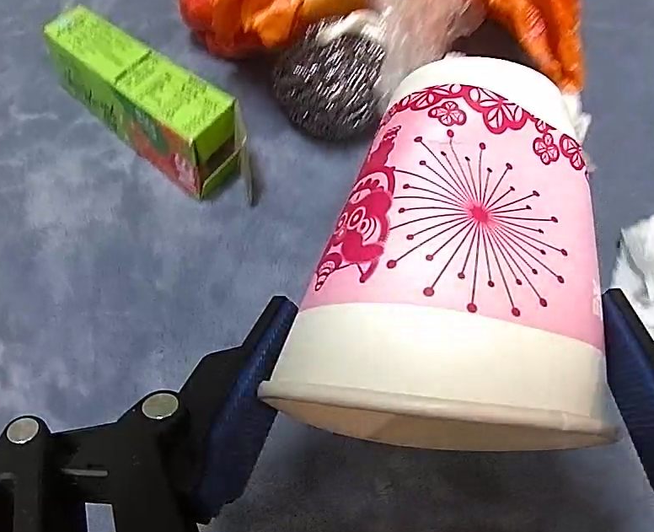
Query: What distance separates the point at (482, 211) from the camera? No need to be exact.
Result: 10 centimetres
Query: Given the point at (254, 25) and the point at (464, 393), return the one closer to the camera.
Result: the point at (464, 393)
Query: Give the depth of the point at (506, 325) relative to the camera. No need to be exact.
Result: 8 centimetres
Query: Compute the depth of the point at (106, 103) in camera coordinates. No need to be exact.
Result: 25 centimetres
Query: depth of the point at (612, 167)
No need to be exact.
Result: 24 centimetres
